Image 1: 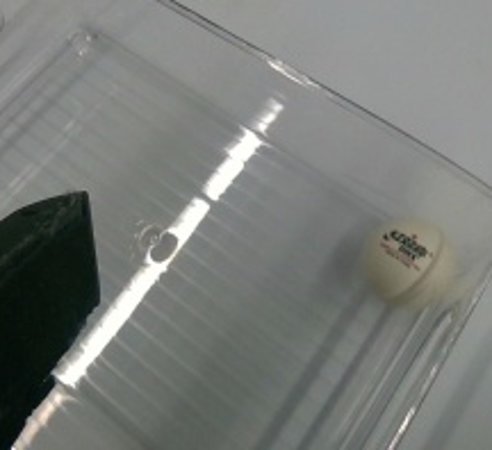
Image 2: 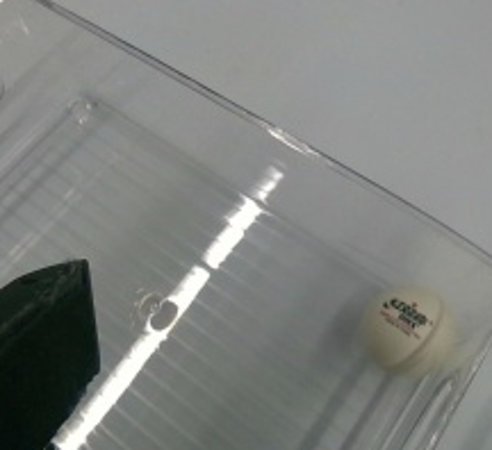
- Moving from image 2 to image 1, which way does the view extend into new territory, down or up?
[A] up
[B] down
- B
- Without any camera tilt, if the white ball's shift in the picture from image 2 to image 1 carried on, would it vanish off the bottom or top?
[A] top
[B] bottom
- A
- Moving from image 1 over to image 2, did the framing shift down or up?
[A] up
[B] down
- A
